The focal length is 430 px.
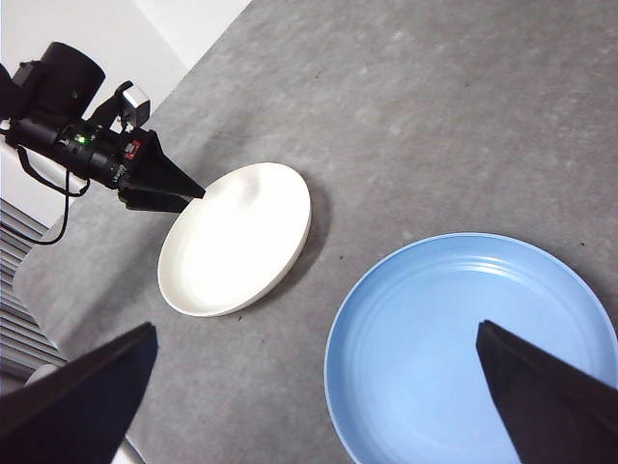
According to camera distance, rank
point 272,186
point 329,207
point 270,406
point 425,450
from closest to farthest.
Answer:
point 425,450 → point 270,406 → point 329,207 → point 272,186

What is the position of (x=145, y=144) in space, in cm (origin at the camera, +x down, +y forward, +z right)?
(-8.6, 43.4, -17.0)

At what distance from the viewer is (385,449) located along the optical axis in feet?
1.019

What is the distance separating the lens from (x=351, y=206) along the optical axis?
458mm

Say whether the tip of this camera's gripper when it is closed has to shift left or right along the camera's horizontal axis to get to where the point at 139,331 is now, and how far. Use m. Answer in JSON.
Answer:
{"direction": "left", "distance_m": 0.048}

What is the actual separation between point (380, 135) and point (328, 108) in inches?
4.25

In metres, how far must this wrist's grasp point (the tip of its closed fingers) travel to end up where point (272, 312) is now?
0.311

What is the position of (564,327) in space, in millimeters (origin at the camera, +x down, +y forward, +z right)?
(67, 303, 172)

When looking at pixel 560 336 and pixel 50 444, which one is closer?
pixel 50 444

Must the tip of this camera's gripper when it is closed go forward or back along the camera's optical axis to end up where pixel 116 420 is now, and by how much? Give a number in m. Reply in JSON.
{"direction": "back", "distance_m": 0.020}

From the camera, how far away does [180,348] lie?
1.500 feet

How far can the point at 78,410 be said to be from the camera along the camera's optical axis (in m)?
0.089

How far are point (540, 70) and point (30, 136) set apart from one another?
0.494 meters

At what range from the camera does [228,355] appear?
423 millimetres

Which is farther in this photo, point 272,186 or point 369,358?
point 272,186

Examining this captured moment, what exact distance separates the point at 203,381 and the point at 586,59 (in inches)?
19.05

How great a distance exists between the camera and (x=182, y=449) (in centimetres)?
38.8

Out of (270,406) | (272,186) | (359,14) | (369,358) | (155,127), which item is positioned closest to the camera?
(369,358)

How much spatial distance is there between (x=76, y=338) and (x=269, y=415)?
0.314 metres

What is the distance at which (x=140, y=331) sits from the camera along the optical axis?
11.5cm

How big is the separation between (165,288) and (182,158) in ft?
0.875

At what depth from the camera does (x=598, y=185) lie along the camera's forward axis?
35.0 centimetres

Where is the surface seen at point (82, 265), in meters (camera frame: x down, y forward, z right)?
(0.050, 0.630, -0.337)

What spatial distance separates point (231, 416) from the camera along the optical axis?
15.16 inches

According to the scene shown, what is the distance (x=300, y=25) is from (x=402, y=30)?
215mm

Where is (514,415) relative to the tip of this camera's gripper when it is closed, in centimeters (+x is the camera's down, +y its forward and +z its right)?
(1.4, -2.0, 4.6)

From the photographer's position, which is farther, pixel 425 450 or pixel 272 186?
pixel 272 186
